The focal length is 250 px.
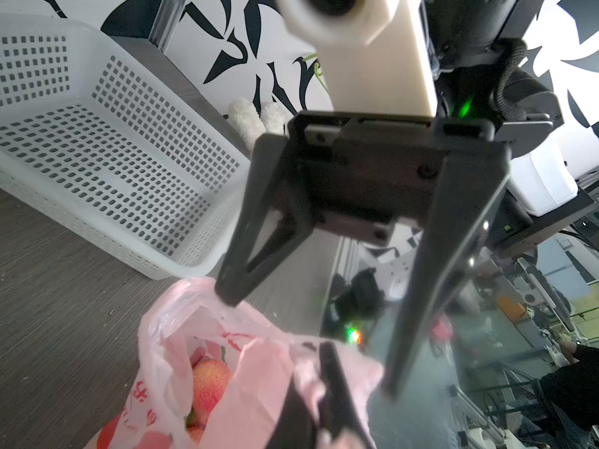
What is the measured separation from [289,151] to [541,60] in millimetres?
708

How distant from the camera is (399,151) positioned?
0.10 m

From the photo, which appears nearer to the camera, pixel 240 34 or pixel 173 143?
pixel 173 143

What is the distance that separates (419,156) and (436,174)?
0.40 inches

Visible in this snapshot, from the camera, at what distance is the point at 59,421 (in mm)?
257

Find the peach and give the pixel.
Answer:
(209,382)

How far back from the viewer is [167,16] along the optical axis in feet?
2.16

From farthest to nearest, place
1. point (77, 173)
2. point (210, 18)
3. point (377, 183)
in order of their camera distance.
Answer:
point (210, 18) > point (77, 173) > point (377, 183)

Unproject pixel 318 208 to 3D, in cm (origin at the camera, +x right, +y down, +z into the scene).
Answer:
(1.2, -0.9, 15.0)

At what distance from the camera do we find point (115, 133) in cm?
44.6

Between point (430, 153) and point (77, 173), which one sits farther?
point (77, 173)

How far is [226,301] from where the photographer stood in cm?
10.9

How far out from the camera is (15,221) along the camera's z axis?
1.012 feet

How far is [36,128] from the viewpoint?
0.37 m

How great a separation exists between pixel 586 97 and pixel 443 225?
2.515 feet

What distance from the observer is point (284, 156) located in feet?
0.40

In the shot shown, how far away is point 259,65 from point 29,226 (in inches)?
22.95

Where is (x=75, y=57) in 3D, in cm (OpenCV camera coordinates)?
(-33.8, -23.7, 39.2)
